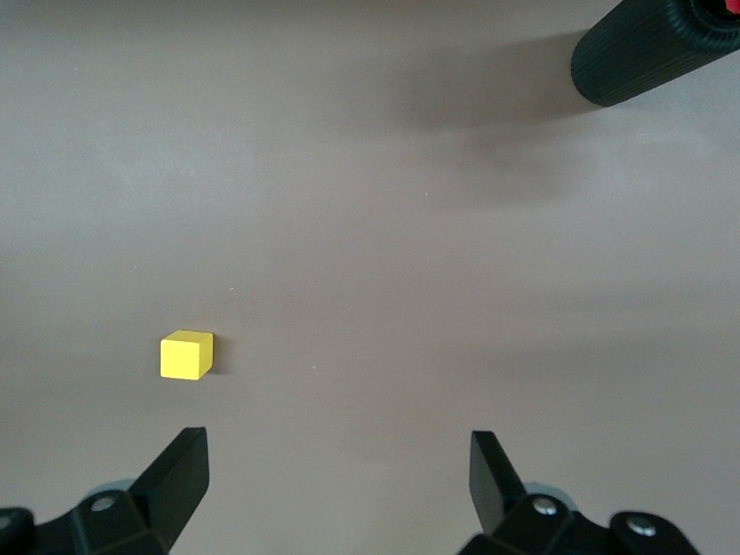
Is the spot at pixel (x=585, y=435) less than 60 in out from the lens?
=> yes
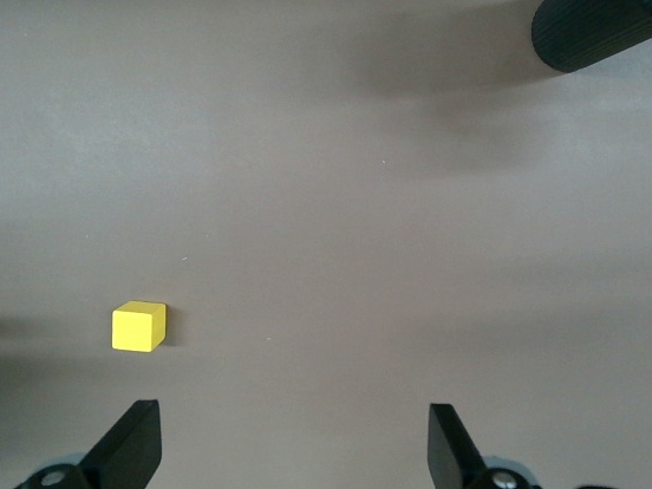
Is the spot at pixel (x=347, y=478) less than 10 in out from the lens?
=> no
